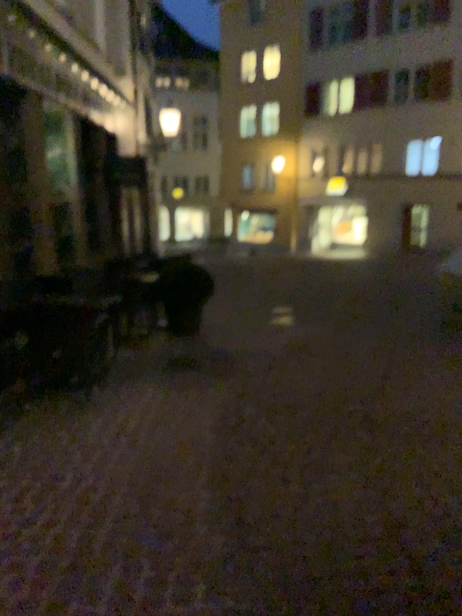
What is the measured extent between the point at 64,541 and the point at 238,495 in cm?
81

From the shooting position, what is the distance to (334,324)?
197 inches

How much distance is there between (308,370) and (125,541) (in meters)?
2.16

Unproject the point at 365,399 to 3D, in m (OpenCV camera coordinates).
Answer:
(0.88, 0.64, 3.39)

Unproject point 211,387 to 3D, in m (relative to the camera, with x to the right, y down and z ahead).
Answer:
(-0.14, 0.66, 3.96)

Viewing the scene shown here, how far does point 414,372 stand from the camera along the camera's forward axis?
3729 millimetres

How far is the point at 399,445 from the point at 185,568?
1315mm

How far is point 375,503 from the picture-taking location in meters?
2.38

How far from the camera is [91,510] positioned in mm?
2443

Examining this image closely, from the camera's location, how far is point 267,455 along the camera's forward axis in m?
2.97

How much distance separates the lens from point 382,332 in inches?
184

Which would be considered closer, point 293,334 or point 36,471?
point 36,471

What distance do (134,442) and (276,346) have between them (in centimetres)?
175

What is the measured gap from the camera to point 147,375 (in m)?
4.22

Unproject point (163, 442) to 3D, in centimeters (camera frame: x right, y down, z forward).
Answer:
(-42, 89, 326)

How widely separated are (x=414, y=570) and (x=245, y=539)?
26.4 inches

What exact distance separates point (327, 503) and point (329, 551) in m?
0.35

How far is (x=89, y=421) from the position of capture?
3.66 m

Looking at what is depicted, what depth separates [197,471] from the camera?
9.25 ft
